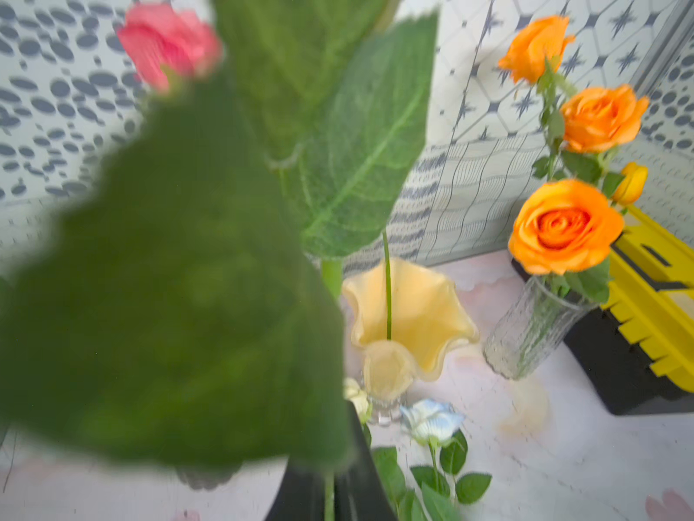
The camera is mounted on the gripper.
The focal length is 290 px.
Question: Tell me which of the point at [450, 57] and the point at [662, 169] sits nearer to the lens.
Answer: The point at [450, 57].

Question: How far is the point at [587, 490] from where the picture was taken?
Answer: ~0.430 m.

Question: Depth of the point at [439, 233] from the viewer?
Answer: ~0.696 m.

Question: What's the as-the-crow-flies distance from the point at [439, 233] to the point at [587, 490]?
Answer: ~0.458 m.

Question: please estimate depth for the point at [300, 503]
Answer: ~0.059 m.

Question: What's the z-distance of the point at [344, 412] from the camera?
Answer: ~0.084 m.

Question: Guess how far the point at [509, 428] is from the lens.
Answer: ~0.476 m.

